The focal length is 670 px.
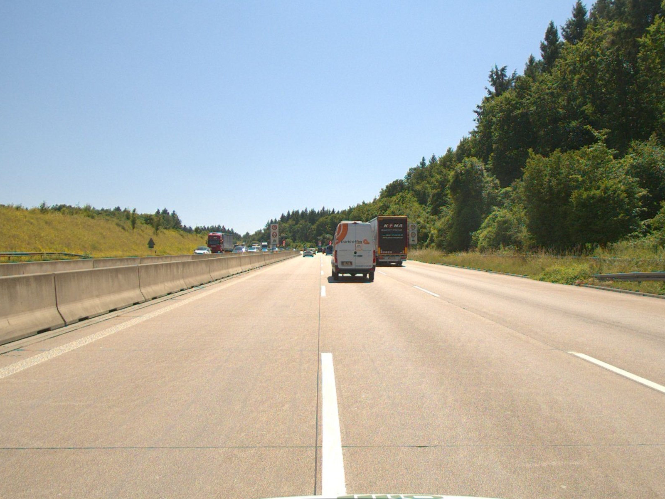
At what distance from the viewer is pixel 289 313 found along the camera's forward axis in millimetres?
15613

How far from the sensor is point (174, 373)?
27.0ft

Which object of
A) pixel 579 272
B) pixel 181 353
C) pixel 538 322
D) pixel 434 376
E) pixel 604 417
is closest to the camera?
pixel 604 417

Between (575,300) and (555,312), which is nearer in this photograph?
(555,312)

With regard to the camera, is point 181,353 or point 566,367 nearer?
point 566,367

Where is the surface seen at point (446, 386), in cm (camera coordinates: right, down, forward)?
(129, 147, 756)

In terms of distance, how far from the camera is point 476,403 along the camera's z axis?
659cm

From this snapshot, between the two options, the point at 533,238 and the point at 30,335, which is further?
the point at 533,238

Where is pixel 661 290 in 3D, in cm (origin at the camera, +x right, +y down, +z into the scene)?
(1081, 128, 2171)

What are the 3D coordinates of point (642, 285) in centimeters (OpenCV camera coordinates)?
(1100, 121, 2350)

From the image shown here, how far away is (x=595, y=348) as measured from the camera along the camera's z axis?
399 inches

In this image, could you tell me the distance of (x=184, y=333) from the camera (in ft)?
39.5

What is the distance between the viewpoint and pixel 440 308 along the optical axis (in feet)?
55.4

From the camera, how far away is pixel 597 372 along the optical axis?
8240mm

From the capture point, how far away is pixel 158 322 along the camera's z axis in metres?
13.8

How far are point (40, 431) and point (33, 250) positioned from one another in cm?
6706

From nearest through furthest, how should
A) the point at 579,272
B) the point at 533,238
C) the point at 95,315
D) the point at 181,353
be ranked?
the point at 181,353 → the point at 95,315 → the point at 579,272 → the point at 533,238

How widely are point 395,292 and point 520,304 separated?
5.48 meters

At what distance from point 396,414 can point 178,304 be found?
13.0 m

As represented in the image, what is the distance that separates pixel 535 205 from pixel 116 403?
43270mm

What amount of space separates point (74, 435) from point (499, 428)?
3.52m

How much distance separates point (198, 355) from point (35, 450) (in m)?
4.46

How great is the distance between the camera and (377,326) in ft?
42.9
